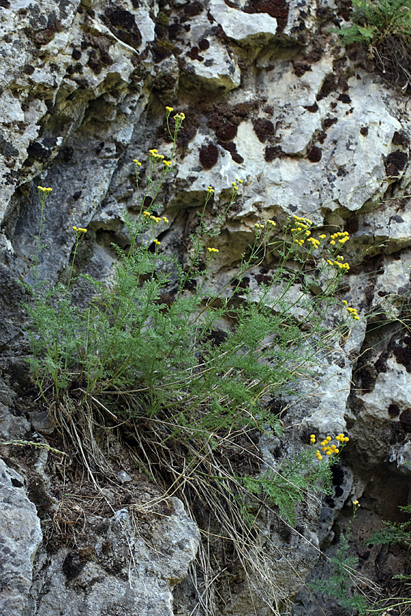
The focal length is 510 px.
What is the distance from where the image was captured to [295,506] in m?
3.43

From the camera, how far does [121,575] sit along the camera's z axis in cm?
252

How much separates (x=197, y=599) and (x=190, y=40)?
13.5ft

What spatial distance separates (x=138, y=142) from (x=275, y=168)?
3.77 feet

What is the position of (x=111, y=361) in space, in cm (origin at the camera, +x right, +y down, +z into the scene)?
(-60, 34, 326)

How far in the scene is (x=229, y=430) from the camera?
3.15 metres

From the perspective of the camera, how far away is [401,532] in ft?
11.2

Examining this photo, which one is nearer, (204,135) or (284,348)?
(284,348)

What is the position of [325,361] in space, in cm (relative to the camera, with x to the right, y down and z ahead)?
(92, 40, 389)

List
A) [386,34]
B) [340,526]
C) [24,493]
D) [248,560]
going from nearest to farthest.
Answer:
[24,493]
[248,560]
[340,526]
[386,34]

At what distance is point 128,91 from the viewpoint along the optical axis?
4.00 metres

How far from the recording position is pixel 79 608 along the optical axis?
93.3 inches

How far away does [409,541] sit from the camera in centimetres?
344

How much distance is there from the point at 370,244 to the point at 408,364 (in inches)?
39.8

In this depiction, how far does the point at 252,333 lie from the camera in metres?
3.00

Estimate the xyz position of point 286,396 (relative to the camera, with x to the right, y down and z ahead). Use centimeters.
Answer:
(60, 66, 379)

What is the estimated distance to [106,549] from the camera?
8.51 ft

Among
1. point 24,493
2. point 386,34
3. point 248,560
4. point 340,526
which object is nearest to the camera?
point 24,493

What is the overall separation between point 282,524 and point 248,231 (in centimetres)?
216

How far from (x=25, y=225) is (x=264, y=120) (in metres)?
2.16

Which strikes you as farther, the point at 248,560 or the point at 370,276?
the point at 370,276

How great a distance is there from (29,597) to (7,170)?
2.47m

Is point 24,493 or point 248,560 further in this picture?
point 248,560
